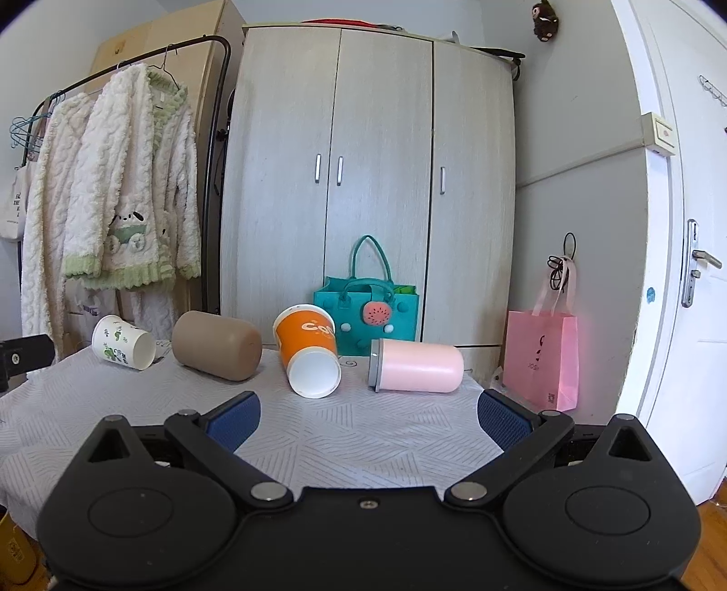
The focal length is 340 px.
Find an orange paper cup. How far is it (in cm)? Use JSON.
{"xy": [308, 349], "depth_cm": 35.8}
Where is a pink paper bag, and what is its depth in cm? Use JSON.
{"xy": [540, 359], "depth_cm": 87.4}
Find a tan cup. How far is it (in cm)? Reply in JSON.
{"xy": [217, 345], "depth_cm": 36.6}
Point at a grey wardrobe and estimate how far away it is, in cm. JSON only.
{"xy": [372, 182], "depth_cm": 105.6}
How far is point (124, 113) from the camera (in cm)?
55.4
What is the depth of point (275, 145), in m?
0.980
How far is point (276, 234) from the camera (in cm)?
104.4
